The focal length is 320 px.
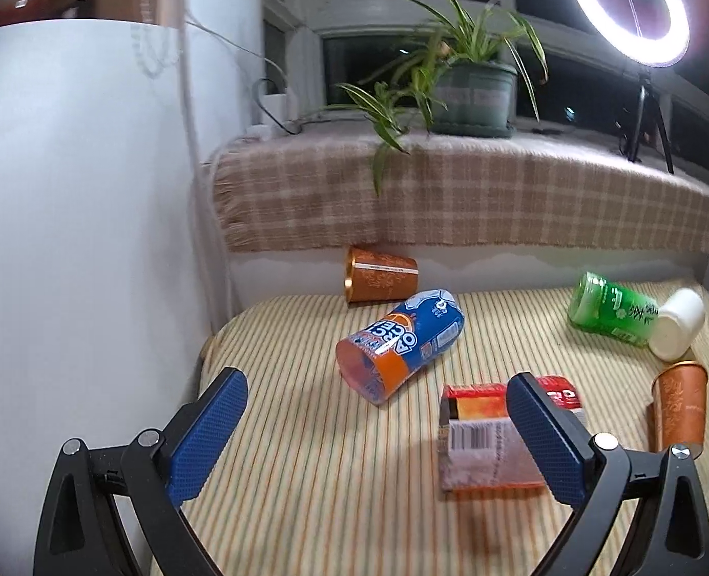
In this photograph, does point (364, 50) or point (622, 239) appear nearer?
point (622, 239)

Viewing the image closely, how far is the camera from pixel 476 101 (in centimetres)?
37.0

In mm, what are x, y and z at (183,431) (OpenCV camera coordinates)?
(-48, 40, 72)

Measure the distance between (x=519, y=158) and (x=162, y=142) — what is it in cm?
41.9

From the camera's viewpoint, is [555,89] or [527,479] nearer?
[527,479]

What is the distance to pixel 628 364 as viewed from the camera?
0.844 feet

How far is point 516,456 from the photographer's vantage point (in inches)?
5.99

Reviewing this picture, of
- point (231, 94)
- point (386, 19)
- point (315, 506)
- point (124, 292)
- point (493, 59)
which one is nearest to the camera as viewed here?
point (315, 506)

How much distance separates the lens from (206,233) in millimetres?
382

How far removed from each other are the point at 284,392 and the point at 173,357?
14.5cm

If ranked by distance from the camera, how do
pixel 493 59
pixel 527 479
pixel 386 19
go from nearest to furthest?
pixel 527 479
pixel 493 59
pixel 386 19

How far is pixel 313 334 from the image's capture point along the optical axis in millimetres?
360

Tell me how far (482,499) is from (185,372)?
341 millimetres

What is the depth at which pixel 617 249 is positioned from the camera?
371 millimetres

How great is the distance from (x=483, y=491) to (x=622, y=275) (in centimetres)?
45.2

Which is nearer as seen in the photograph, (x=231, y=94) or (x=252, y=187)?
(x=252, y=187)

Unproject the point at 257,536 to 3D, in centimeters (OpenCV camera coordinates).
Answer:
(-7.4, 18.2, 17.1)

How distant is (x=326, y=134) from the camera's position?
436 mm

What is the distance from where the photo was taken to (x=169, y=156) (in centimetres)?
29.8

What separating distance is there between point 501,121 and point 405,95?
0.205m

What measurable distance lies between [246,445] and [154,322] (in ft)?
0.529

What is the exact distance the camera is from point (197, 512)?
183mm

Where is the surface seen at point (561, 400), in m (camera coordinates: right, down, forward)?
(0.130, 0.073, 0.160)
